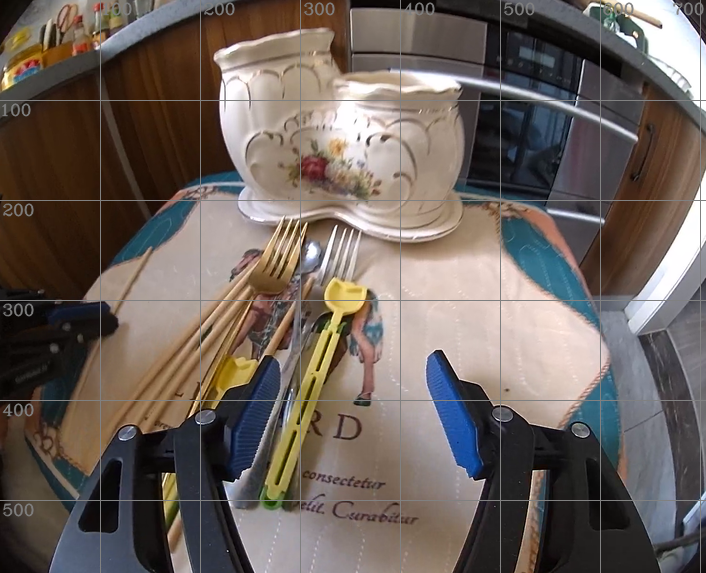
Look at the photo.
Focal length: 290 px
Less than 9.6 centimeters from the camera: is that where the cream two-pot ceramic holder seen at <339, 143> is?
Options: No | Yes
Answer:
No
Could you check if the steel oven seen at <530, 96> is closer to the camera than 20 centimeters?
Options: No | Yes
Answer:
No
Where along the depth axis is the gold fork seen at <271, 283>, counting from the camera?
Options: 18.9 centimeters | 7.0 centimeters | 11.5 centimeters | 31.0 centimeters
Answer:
18.9 centimeters
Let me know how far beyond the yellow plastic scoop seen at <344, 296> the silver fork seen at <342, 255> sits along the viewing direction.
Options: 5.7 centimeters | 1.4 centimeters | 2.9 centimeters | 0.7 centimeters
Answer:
2.9 centimeters
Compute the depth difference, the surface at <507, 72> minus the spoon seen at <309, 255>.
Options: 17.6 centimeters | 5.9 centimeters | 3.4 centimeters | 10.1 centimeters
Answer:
10.1 centimeters
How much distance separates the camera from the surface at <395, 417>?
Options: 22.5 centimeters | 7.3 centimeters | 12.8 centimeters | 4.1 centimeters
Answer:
12.8 centimeters
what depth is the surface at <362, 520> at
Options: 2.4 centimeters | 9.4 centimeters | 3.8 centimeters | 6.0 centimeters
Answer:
9.4 centimeters
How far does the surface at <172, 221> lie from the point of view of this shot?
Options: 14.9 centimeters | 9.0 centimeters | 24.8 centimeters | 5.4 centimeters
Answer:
24.8 centimeters
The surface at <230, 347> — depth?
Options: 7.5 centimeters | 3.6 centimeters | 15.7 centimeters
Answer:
15.7 centimeters
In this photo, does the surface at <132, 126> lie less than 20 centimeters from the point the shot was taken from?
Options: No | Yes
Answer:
No
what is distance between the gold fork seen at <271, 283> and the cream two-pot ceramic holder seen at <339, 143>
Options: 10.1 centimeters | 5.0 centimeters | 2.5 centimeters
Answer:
10.1 centimeters
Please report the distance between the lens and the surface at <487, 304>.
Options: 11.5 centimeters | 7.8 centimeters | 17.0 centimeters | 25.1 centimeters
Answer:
17.0 centimeters
